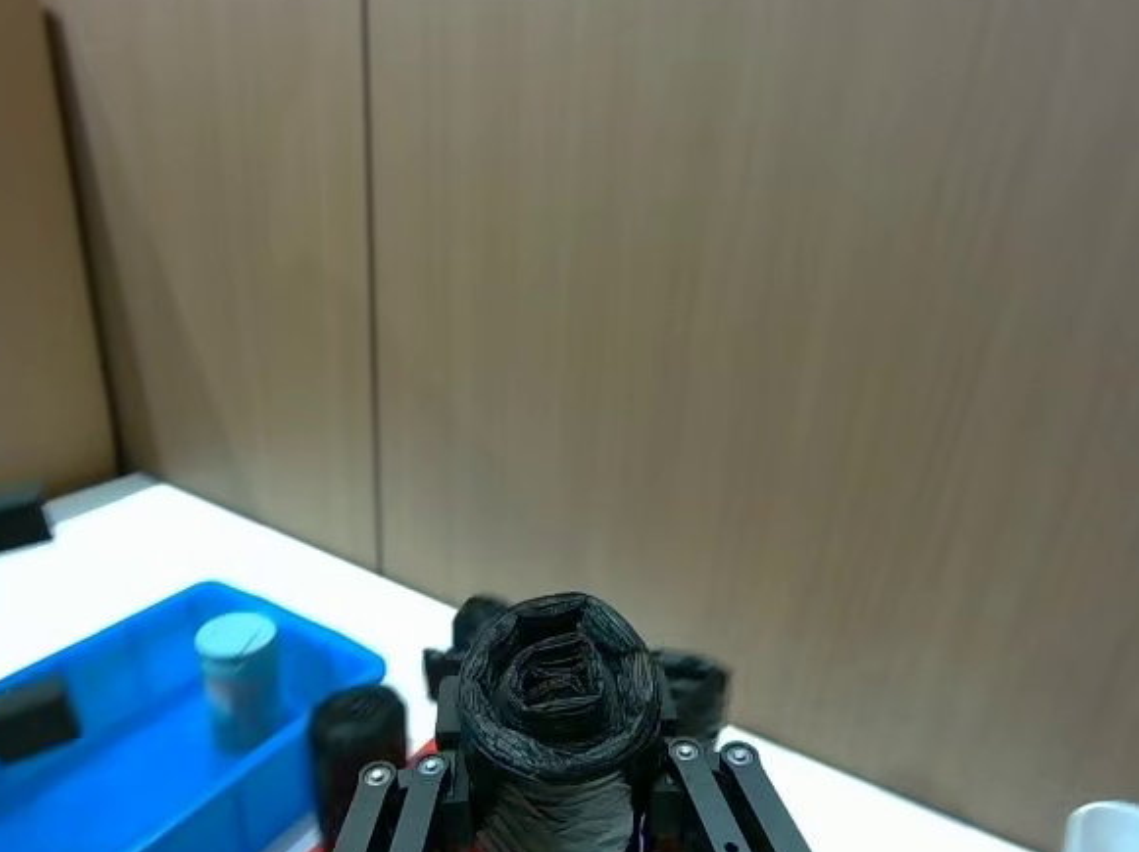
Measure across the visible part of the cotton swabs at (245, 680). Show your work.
True span ≈ 4.5 cm
Opposite edges: (206, 689), (279, 674)
Apparent span = sqrt((279 - 206)^2 + (689 - 674)^2) = 75 px
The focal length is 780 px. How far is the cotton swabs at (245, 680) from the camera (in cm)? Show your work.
Distance from the camera = focal length * true span / apparent span = 780 * 4.5 / 75 = 46.8 cm
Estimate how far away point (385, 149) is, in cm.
57.3
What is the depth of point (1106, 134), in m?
0.34
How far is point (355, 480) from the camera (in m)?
0.69
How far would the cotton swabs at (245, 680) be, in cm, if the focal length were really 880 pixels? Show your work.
Distance from the camera = focal length * true span / apparent span = 880 * 4.5 / 75 = 52.8 cm
